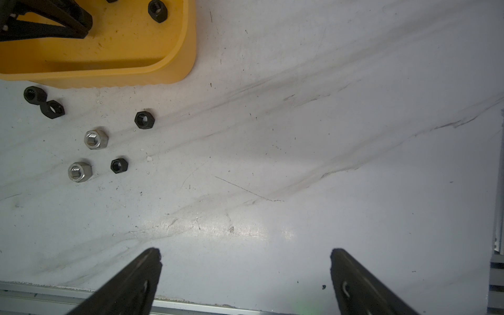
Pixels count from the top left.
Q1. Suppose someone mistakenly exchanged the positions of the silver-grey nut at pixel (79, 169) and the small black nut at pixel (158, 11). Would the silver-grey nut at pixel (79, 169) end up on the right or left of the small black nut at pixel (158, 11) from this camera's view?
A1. Right

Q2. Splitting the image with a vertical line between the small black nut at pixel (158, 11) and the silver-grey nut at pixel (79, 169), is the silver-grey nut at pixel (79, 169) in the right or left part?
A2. Left

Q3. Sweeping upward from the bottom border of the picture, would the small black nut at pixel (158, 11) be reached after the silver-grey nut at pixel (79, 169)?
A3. Yes

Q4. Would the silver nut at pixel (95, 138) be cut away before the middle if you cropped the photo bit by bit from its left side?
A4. Yes

